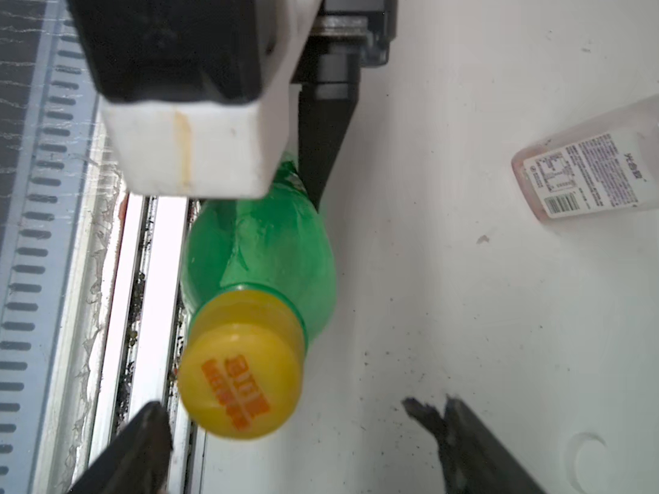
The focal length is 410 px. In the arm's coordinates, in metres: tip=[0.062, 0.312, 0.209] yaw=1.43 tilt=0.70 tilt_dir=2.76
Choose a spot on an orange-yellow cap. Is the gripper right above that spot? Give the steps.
Orange-yellow cap: at (238, 384)
Going straight down, the gripper lands at: (250, 329)
Offset right in the picture ~ -0.016 m
Offset up in the picture ~ 0.009 m (measured in the arm's xy plane; from this camera angle, the point appears below the landing spot)
Picture right, in the arm's axes = (cos(yaw), sin(yaw)) = (cos(1.43), sin(1.43)) = (0.140, 0.990)
Picture up, in the arm's axes = (-sin(yaw), cos(yaw)) = (-0.990, 0.140)
Move = offset right * picture right + offset up * picture up = -0.016 * (0.140, 0.990) + 0.009 * (-0.990, 0.140) = (-0.011, -0.015) m
Target = tip + move = (0.062, 0.312) + (-0.011, -0.015) = (0.051, 0.297) m
Distance to move = sqrt((-0.011)**2 + (-0.015)**2) = 0.019 m
Lined up (within 0.02 m)? 0.019 < 0.02, so yes
